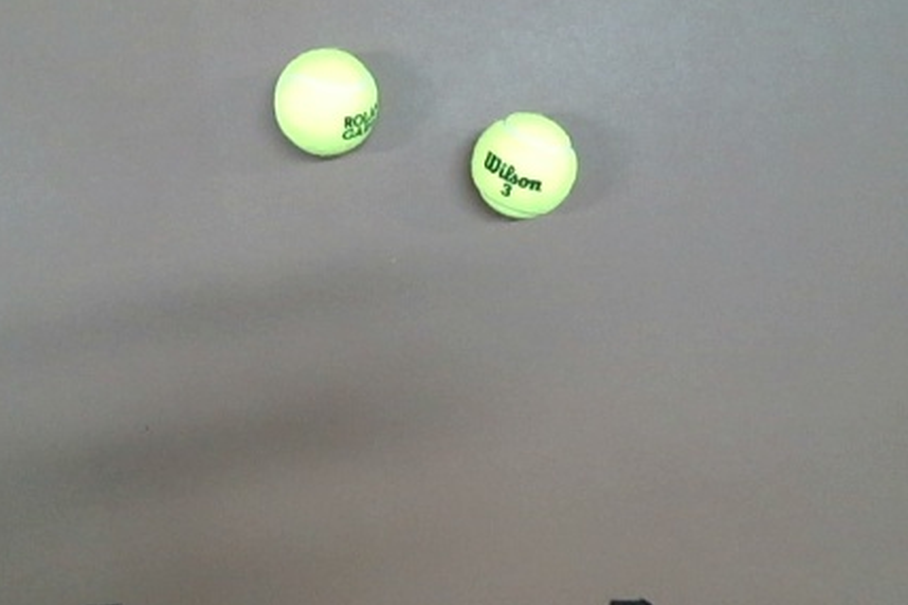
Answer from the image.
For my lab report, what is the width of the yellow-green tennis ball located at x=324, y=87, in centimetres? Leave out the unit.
6.4
